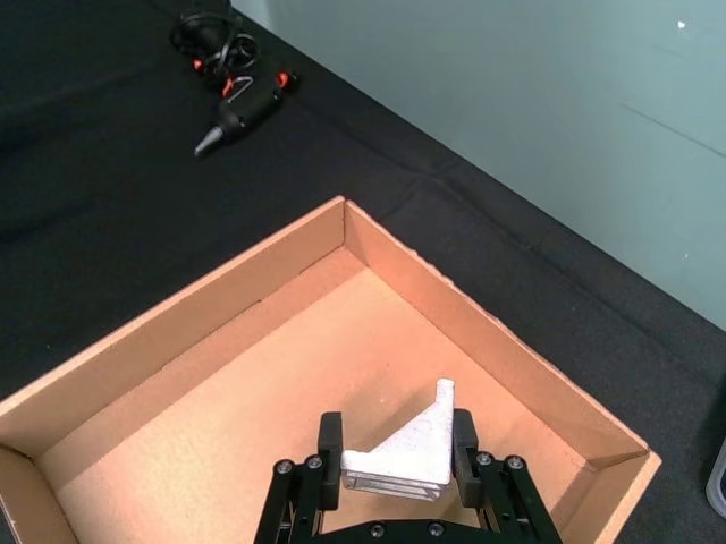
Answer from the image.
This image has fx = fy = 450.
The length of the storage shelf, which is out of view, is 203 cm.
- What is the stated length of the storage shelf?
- 203 cm
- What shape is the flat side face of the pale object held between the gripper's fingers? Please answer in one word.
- Triangular
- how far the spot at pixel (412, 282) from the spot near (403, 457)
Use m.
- 0.117 meters.
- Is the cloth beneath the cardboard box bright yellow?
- No, the cloth beneath the cardboard box is not bright yellow.
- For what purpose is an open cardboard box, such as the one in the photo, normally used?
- It is normally used for holding, storing or transporting items.
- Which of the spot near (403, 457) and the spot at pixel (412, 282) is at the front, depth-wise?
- The spot near (403, 457).
